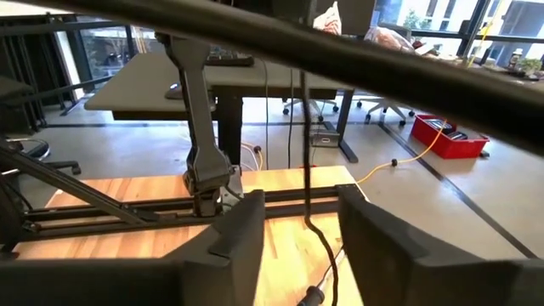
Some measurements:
Give me the depth of the spot at (85,25). Give it in feet. Return JSON.
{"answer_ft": 7.9}
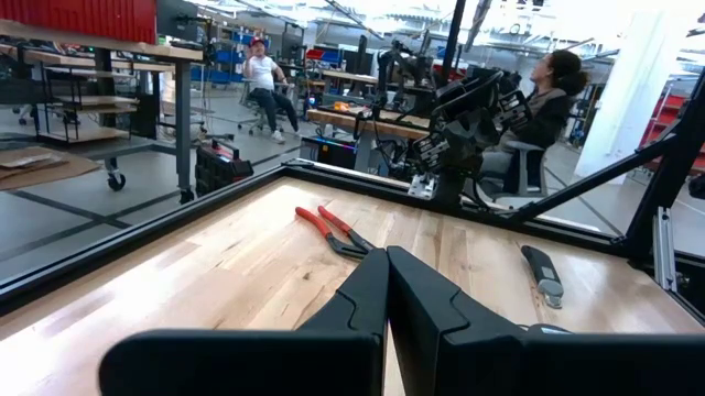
Give me the depth of the spot at (639,40). Give it in feet. Return JSON.
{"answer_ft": 13.6}
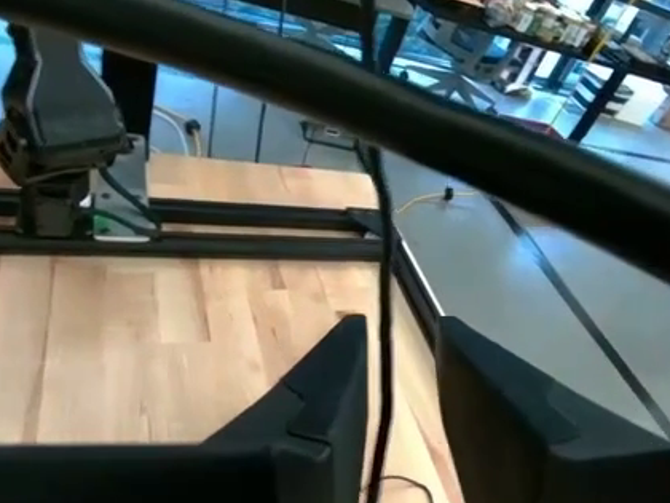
Give me the depth of the spot at (2,337). Give it in feet. Return JSON.
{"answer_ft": 1.4}
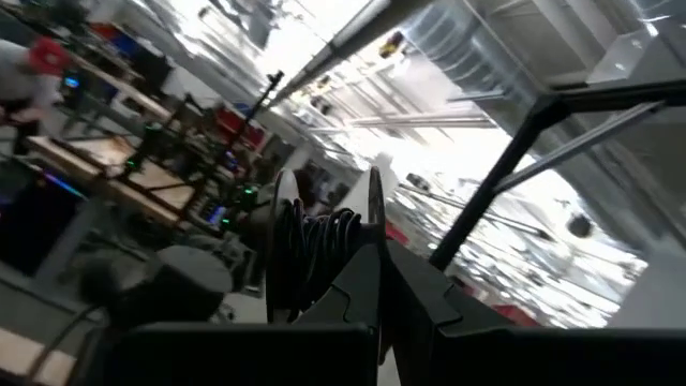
Give me the depth of the spot at (599,40). Give it in feet. Return JSON.
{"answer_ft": 6.5}
